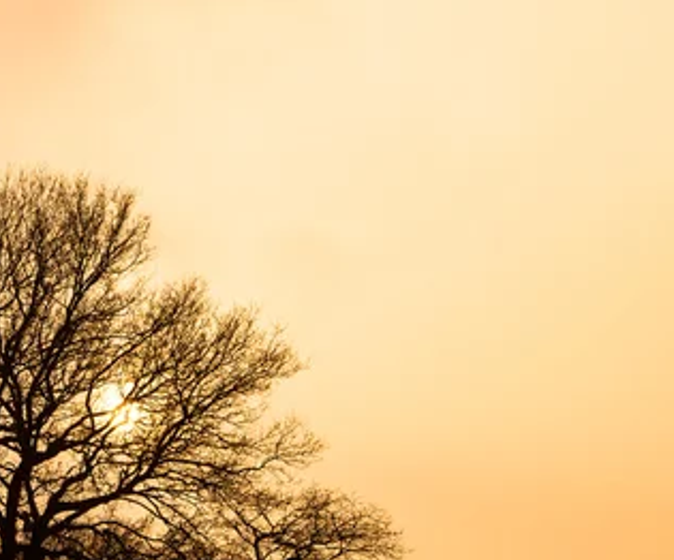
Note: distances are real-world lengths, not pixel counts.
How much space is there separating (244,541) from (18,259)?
12.3 m

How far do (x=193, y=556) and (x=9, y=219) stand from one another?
12.8 m

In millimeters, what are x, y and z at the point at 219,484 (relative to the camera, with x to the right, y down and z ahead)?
(-3949, 6869, 42244)

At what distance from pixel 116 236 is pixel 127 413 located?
5.99 m

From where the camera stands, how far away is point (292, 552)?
43.6 metres

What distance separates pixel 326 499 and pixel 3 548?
36.8 ft

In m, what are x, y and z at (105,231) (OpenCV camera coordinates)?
(-7.75, -1.62, 42.46)

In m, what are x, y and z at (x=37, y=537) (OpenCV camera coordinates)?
(-9.95, 8.56, 41.25)

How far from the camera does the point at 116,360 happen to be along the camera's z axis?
42.1 metres

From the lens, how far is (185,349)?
42052 mm

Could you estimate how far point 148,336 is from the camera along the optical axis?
42.2 m

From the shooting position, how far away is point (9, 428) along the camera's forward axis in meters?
41.4

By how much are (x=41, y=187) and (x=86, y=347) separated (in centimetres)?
551

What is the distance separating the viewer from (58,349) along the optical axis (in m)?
41.4

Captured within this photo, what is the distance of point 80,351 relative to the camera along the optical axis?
41696 millimetres

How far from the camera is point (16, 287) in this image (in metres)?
41.4

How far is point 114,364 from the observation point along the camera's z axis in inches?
1660

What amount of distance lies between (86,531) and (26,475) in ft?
10.2
